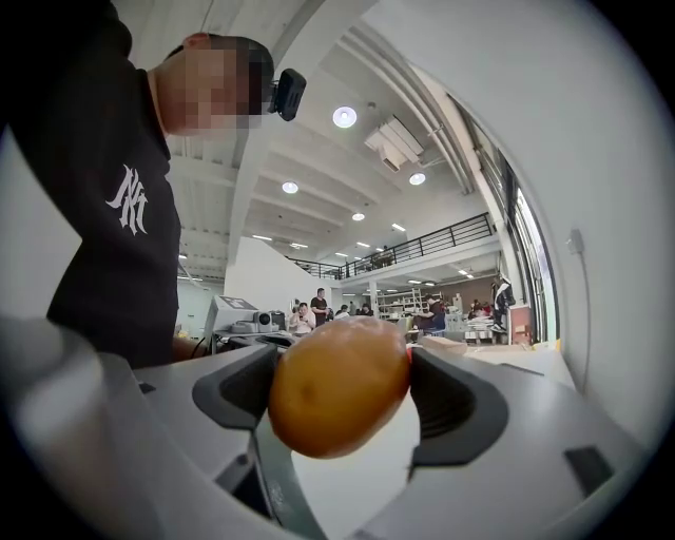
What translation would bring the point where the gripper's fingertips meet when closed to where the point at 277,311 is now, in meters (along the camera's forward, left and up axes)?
(4.544, 1.890, -1.270)

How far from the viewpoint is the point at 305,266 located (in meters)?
7.61

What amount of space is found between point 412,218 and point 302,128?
465.4cm

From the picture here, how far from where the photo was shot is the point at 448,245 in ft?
15.04

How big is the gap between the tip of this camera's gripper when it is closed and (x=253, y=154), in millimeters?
1637

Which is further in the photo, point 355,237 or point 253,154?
point 355,237

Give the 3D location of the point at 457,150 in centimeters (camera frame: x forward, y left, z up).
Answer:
(305.4, -314.3, 316.8)

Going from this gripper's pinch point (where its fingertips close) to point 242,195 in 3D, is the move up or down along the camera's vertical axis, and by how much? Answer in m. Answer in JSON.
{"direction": "up", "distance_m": 0.903}

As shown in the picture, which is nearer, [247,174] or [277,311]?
[247,174]

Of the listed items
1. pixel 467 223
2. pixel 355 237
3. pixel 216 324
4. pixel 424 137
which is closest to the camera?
pixel 216 324

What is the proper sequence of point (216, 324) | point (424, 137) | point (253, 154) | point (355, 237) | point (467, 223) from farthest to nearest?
point (355, 237), point (467, 223), point (424, 137), point (253, 154), point (216, 324)

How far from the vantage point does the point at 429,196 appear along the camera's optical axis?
5.03m

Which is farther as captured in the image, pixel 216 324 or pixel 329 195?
pixel 329 195

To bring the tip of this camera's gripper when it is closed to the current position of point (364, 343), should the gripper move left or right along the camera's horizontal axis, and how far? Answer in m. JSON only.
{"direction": "right", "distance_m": 0.019}

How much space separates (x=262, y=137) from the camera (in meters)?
0.98

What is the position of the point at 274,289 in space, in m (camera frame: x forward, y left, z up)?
(4.901, 2.082, -0.664)

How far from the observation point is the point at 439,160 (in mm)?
3642

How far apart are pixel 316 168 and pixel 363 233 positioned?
3208 mm

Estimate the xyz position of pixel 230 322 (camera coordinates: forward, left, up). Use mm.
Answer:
(187, 149, -73)

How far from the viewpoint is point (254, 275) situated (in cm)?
447.9

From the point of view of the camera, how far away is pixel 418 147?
354.7cm

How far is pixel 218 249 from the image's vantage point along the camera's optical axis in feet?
10.77

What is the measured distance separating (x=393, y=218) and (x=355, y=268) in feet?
9.26

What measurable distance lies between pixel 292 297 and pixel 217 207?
3.82 m

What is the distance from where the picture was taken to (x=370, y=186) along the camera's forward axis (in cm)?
528.3

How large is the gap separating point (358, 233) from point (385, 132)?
4041 millimetres

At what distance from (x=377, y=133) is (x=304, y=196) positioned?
125.66 inches
